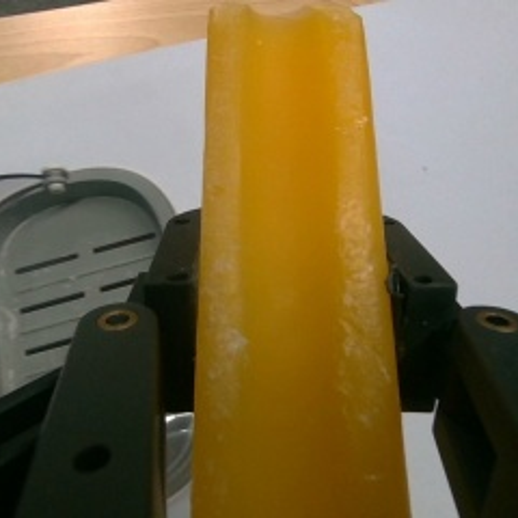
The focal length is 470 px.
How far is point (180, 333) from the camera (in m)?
0.08
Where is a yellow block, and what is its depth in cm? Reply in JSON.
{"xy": [298, 437], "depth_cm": 7.0}
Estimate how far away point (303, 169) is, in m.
0.08
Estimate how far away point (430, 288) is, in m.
0.08
